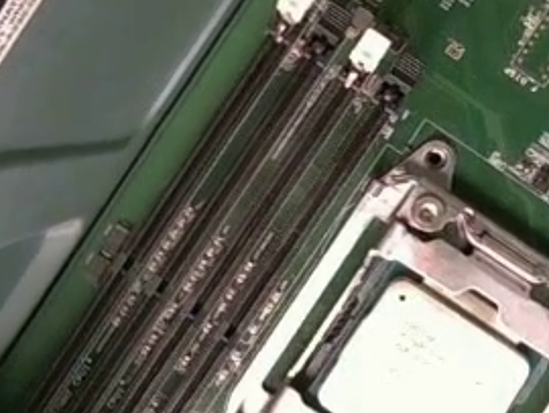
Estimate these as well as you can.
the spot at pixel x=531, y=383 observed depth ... 0.203 metres
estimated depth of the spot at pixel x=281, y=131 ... 0.202 metres
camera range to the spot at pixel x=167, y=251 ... 0.211 metres
